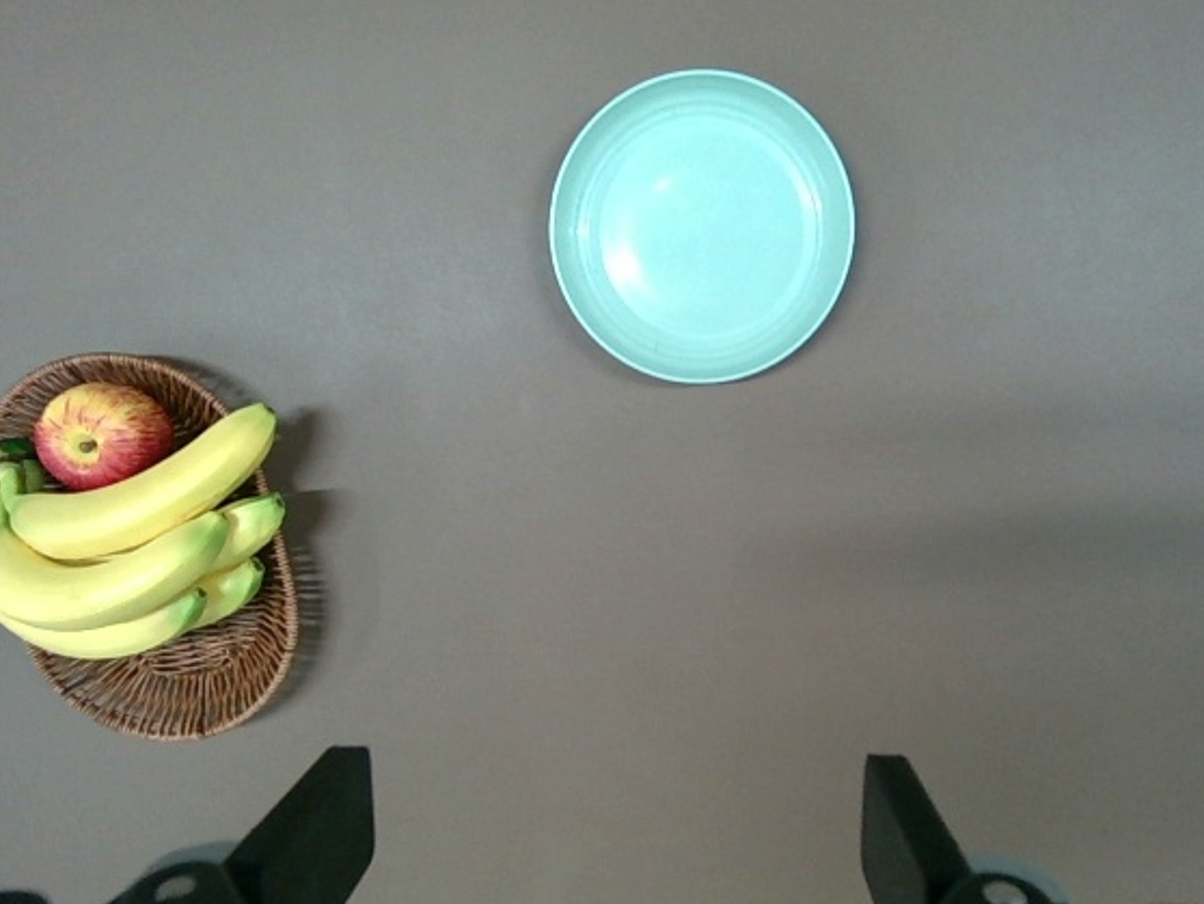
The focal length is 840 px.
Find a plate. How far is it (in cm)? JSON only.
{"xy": [700, 206], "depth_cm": 56.3}
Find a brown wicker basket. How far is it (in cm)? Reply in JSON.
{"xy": [197, 687], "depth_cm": 61.7}
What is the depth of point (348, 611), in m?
0.618
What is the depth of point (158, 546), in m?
0.517
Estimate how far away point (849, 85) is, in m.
0.552
